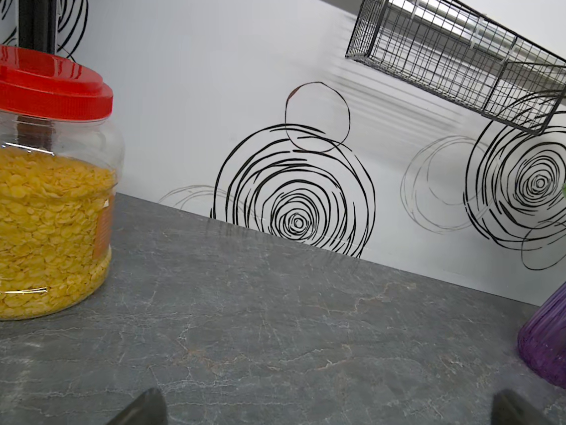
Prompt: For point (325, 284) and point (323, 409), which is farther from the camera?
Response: point (325, 284)

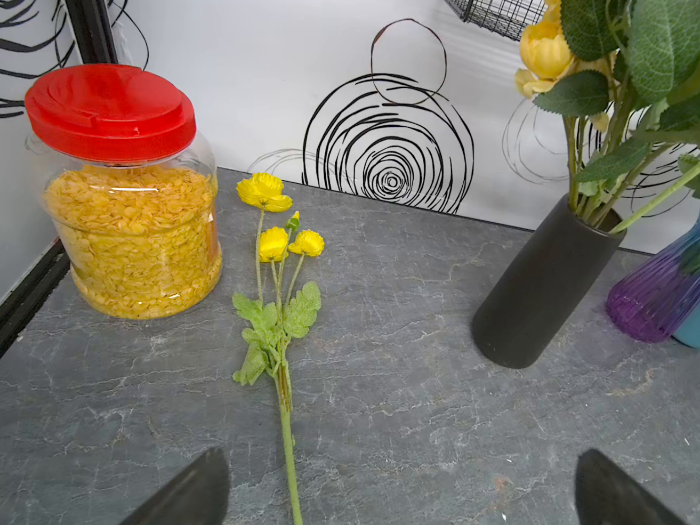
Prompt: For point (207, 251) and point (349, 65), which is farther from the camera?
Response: point (349, 65)

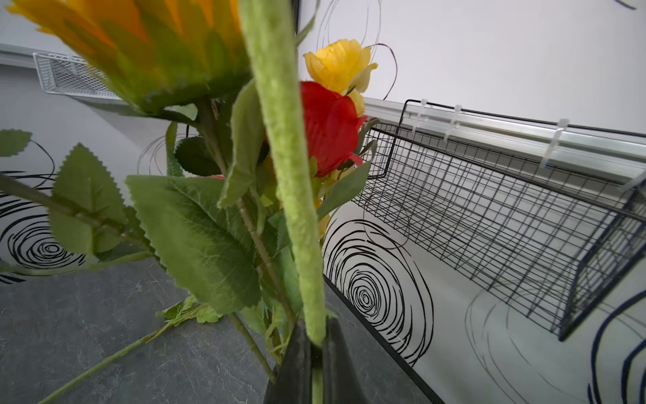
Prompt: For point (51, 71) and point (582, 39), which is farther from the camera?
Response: point (51, 71)

